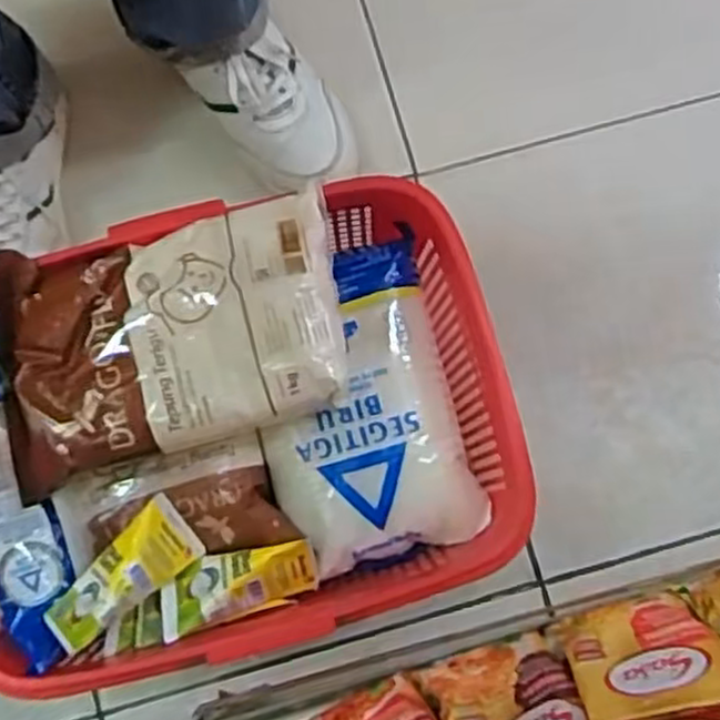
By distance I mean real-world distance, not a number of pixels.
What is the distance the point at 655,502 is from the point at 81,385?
0.483 metres

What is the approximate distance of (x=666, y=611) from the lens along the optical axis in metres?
0.573

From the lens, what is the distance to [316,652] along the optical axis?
2.352 ft

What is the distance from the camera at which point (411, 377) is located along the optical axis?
0.613 metres

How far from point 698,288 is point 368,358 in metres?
0.378

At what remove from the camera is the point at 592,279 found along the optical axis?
2.688 feet

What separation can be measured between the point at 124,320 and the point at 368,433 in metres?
0.180

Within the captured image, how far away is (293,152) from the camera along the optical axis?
759 mm

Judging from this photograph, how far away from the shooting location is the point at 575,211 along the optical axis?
2.756 ft

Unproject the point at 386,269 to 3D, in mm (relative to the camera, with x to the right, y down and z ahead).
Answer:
(19, -65, 615)

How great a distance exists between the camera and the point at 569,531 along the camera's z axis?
77.1cm

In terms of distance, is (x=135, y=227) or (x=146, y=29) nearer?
(x=135, y=227)

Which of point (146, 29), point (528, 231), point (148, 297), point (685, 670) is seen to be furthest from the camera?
point (528, 231)

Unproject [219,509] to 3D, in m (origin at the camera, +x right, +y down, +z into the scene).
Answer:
(-0.096, 0.102, 0.590)

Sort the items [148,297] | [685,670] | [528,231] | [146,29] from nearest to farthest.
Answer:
[685,670]
[148,297]
[146,29]
[528,231]

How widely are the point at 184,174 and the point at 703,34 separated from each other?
0.556 m

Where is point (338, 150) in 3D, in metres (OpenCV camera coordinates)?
(-0.019, -0.189, 0.775)

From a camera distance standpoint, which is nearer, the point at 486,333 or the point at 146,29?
the point at 486,333

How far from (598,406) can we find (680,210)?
8.86 inches

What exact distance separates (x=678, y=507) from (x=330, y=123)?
0.454 metres

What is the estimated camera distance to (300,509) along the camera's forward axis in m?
0.618

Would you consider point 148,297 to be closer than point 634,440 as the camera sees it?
Yes

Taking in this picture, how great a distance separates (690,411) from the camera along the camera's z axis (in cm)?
76.6
